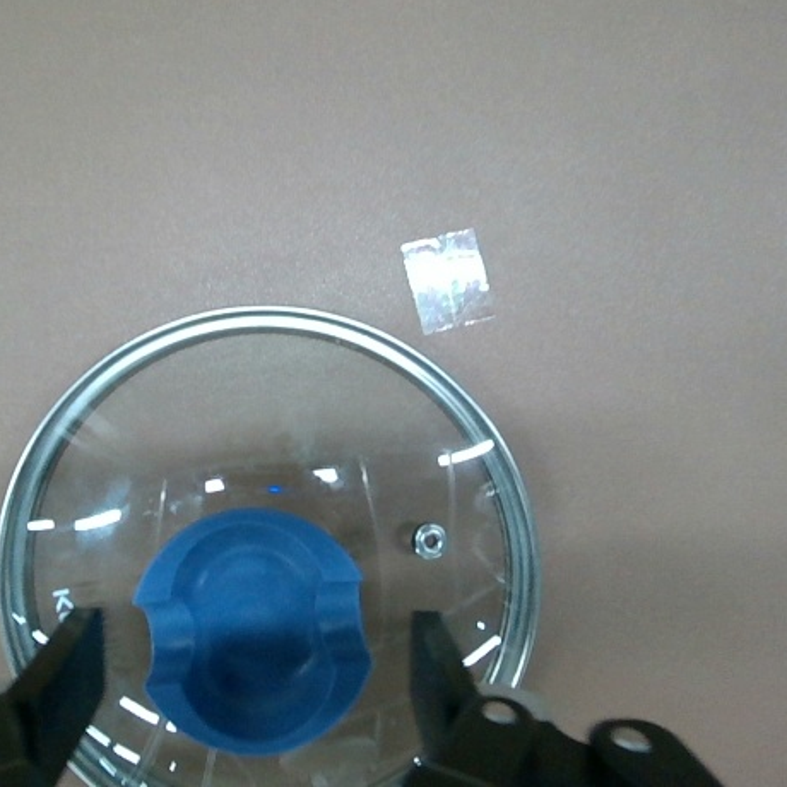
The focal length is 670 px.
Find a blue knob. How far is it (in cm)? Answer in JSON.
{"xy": [252, 591], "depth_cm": 15.6}
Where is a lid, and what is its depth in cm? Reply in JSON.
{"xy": [262, 368], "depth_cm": 20.5}
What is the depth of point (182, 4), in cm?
20.5
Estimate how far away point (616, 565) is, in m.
0.21
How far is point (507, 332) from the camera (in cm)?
20.6
